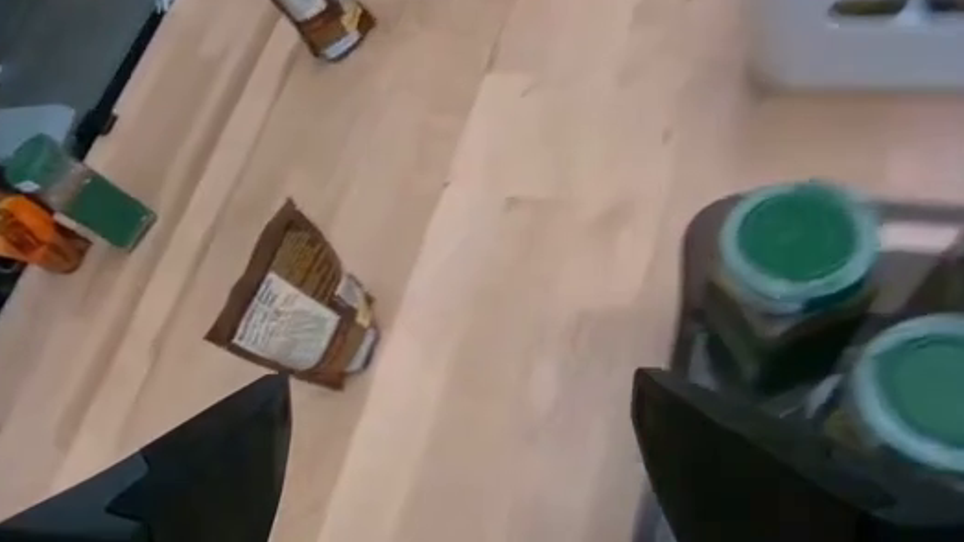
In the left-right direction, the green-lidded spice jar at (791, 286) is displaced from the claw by 117 millimetres to the right.
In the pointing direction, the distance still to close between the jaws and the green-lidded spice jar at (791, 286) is 86 millimetres.
